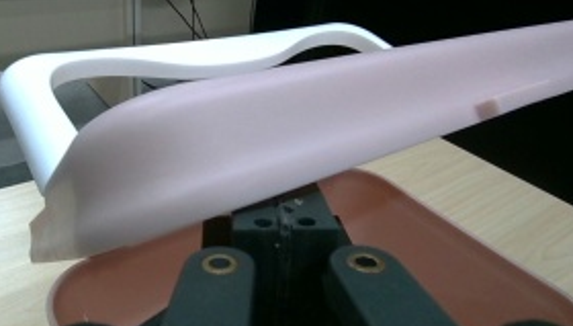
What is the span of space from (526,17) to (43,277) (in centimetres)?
99.9

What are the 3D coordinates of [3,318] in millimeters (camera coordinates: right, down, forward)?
(-207, 114, 300)

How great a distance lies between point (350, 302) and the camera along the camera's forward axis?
0.07 metres

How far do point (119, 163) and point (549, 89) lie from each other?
6.60 inches

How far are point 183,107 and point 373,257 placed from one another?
43 millimetres

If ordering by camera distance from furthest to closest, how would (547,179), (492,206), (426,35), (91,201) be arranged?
(426,35)
(547,179)
(492,206)
(91,201)

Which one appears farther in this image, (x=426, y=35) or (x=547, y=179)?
(x=426, y=35)

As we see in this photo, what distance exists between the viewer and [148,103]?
0.263 feet

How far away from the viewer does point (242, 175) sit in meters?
0.09

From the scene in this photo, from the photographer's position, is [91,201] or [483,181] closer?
[91,201]

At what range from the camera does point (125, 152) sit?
0.258ft

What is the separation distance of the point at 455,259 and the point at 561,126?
0.82 metres

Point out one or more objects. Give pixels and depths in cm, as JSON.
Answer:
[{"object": "raised lid", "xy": [328, 128], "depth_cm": 9.8}, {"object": "pink box", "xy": [449, 253], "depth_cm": 27.4}]

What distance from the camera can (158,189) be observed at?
8.0 centimetres

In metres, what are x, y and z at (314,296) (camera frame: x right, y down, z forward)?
(0.005, 0.024, 0.082)

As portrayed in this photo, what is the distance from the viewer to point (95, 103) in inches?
74.64

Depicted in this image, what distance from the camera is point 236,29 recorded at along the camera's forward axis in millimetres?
1788

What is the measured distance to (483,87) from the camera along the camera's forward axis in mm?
150
